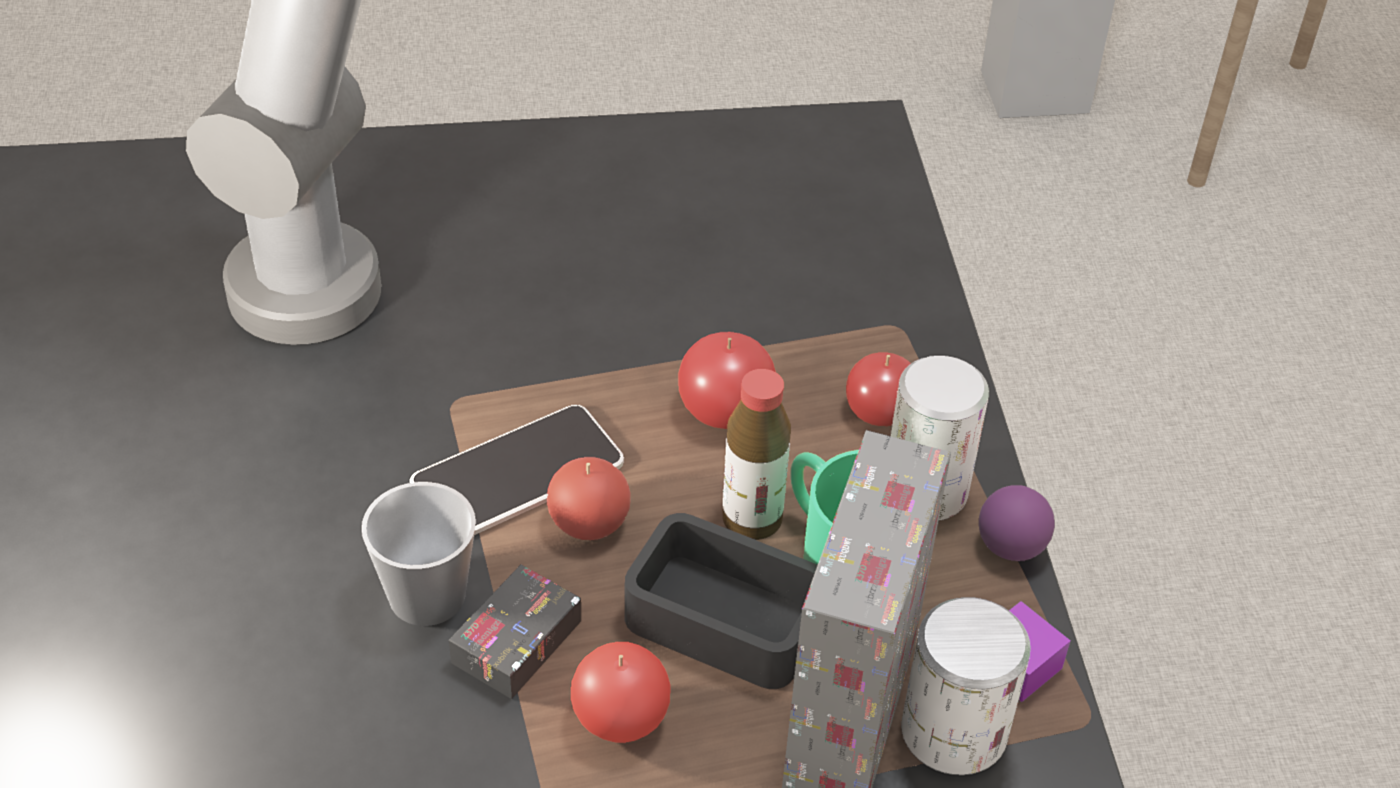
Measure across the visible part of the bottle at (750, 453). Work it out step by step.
Actual size ≈ 4.5 cm
Edge pixels: (726, 452), (788, 456)
Apparent size = √((788 - 726)² + (456 - 452)²) = 62 px
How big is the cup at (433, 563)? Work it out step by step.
Actual size ≈ 10.0 cm
Edge pixels: (402, 485), (454, 614)
Apparent size = √((454 - 402)² + (614 - 485)²) = 139 px
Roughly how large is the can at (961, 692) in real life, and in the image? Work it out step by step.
Actual size ≈ 12.4 cm
Edge pixels: (942, 771), (985, 600)
Apparent size = √((985 - 942)² + (771 - 600)²) = 176 px
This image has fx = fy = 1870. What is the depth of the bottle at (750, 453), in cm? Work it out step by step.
Depth = focal length × actual size / apparent size = 1870 × 4.5 / 62 = 135.7 cm
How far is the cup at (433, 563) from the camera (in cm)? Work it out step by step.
Depth = focal length × actual size / apparent size = 1870 × 10.0 / 139 = 134.5 cm
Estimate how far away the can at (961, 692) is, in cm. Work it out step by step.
Depth = focal length × actual size / apparent size = 1870 × 12.4 / 176 = 131.8 cm
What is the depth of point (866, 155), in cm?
174.8
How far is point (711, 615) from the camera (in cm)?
136.6
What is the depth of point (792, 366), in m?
1.551
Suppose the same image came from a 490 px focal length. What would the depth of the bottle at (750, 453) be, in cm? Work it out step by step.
Depth = focal length × actual size / apparent size = 490 × 4.5 / 62 = 35.6 cm
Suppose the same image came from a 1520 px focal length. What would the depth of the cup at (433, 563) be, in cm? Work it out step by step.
Depth = focal length × actual size / apparent size = 1520 × 10.0 / 139 = 109.4 cm
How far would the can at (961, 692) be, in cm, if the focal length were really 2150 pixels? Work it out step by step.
Depth = focal length × actual size / apparent size = 2150 × 12.4 / 176 = 151.5 cm
